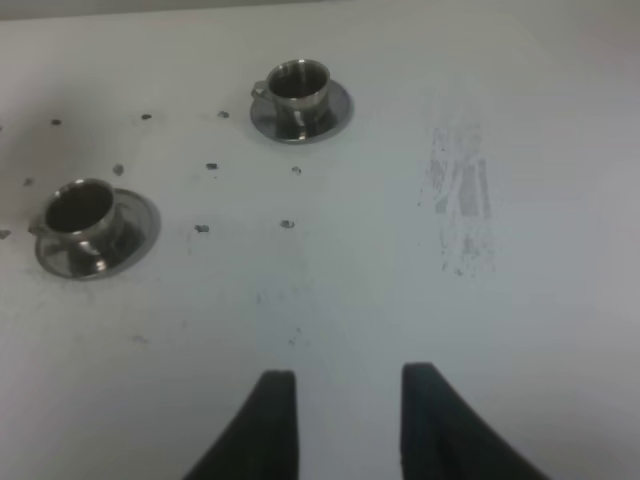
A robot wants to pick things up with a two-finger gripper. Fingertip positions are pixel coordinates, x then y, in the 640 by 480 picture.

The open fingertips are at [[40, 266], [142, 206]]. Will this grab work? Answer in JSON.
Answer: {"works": true}

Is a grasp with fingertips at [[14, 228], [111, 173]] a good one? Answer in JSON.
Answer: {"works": false, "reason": "misses"}

